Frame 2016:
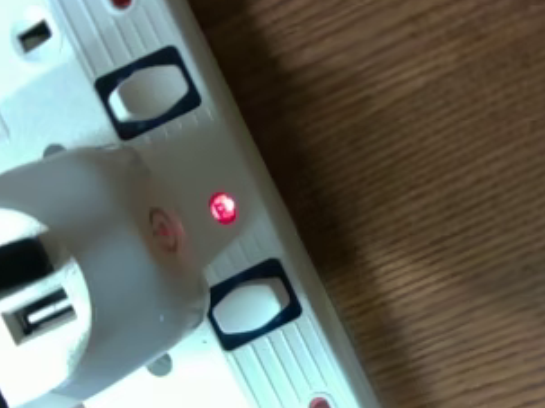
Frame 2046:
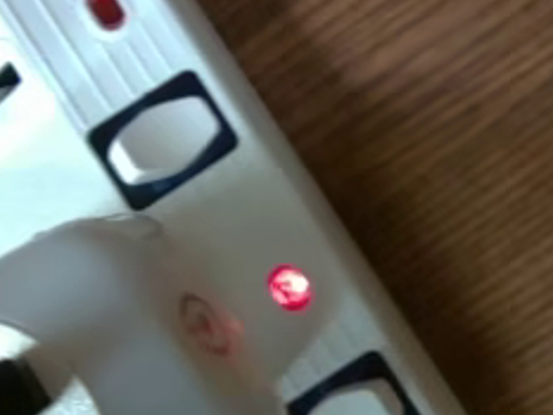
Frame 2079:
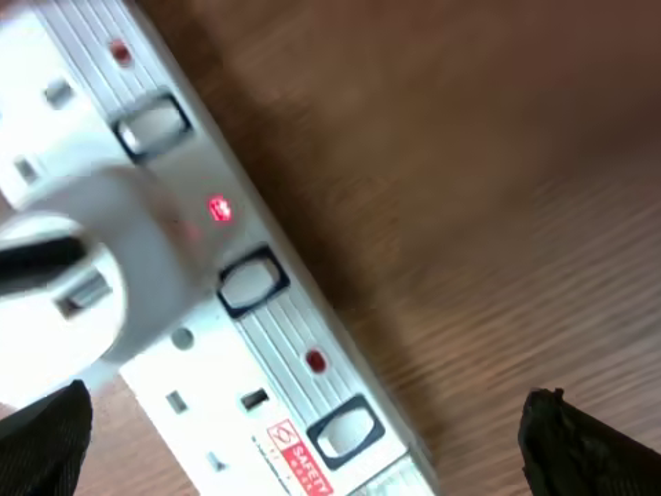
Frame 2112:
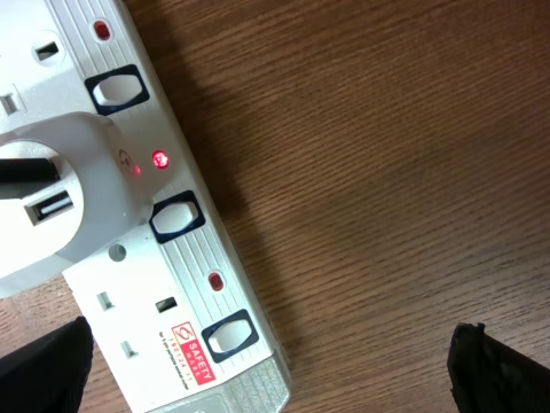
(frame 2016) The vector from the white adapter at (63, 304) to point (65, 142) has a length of 4.6 centimeters.
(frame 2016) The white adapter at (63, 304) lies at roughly 10.5 centimeters from the camera.
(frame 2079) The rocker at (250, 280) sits 13.0 centimeters from the camera.
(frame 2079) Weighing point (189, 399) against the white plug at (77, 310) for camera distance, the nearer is the white plug at (77, 310).
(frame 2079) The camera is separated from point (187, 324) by 13.2 centimeters.
